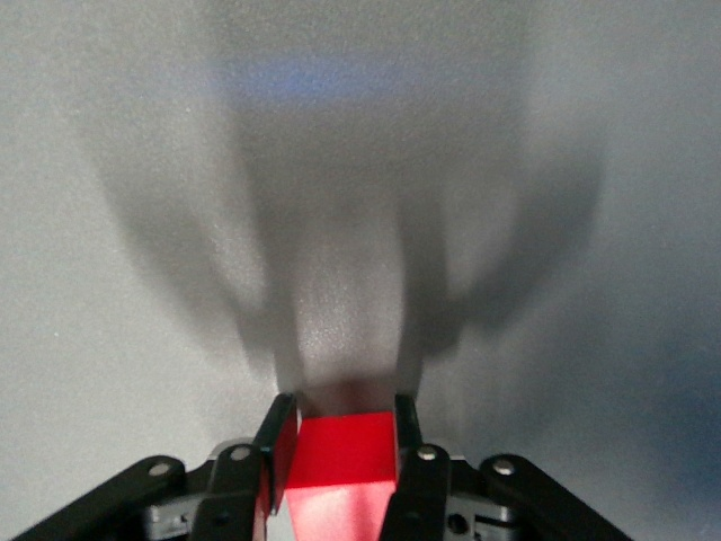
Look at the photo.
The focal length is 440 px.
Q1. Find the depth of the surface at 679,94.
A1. 120mm

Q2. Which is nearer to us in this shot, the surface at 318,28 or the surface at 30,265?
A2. The surface at 318,28

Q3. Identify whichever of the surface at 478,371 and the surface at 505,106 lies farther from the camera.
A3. The surface at 478,371

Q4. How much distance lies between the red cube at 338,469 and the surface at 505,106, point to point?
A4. 121mm

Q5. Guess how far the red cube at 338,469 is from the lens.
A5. 142mm

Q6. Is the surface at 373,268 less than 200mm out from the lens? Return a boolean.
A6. True

